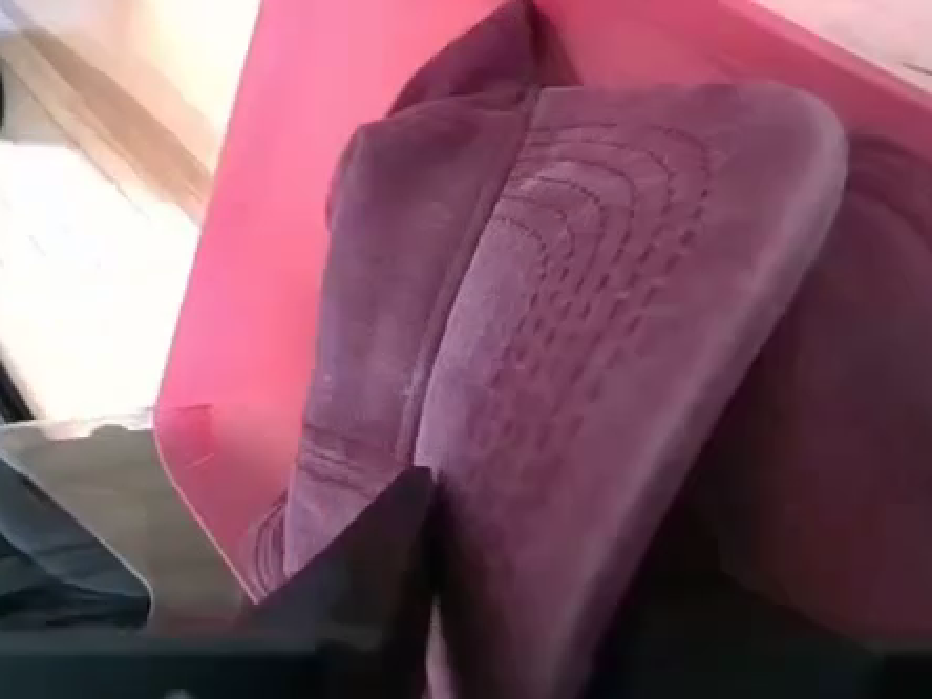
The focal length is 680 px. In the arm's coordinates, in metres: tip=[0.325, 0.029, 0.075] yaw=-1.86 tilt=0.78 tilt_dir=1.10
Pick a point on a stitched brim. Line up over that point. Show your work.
Stitched brim: at (477, 483)
Where the gripper would land: (704, 404)
Gap right in the image ≈ 0.010 m (measured in the arm's xy plane; from this camera angle, the point appears left of the landing spot)
Gap up in the image ≈ 0.009 m (measured in the arm's xy plane; from this camera angle, the point appears below the landing spot)
Image right, in the arm's axes = (cos(yaw), sin(yaw)) = (cos(-1.86), sin(-1.86)) = (-0.285, -0.958)
Image up, in the arm's axes = (-sin(yaw), cos(yaw)) = (0.958, -0.285)
Move = gap right * image right + gap up * image up = 0.010 * (-0.285, -0.958) + 0.009 * (0.958, -0.285) = (0.006, -0.012) m
New position = tip + move = (0.325, 0.029) + (0.006, -0.012) = (0.331, 0.017) m
Distance to move = sqrt(0.006^2 + (-0.012)^2) = 0.013 m
Lined up before the move (within 0.02 m)? 0.013 < 0.02, so yes
